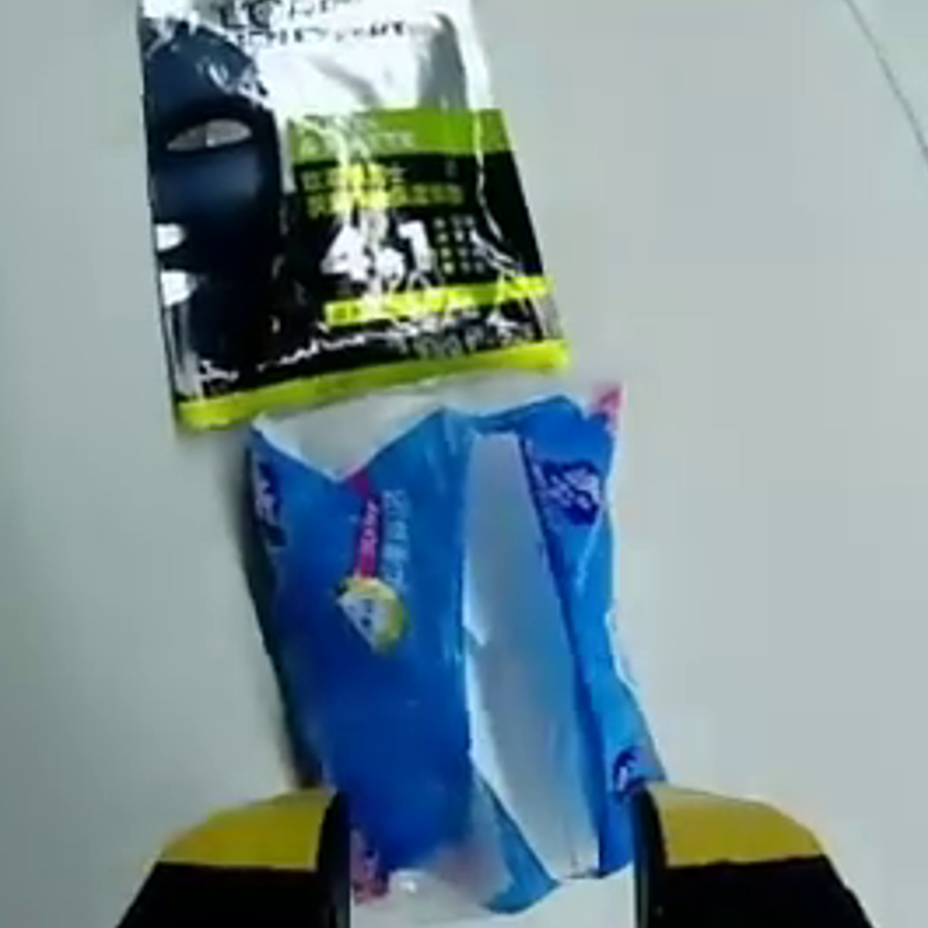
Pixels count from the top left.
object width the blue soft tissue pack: 0.082 m
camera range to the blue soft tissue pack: 0.161 m
